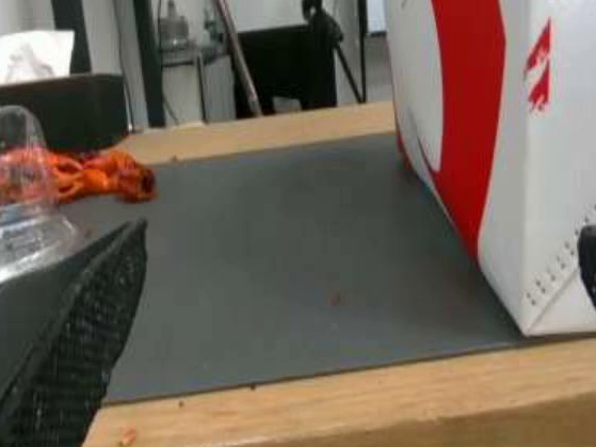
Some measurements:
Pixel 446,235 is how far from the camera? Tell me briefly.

Estimated at 31.5 centimetres.

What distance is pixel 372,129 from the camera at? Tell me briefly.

Looks like 62.0 centimetres.

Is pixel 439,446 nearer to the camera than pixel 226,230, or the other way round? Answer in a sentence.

The closer one is pixel 439,446.

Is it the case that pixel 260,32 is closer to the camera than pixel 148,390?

nope

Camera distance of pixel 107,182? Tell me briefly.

Around 48.0 centimetres.

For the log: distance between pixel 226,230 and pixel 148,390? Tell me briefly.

Somewhere around 16.2 centimetres.

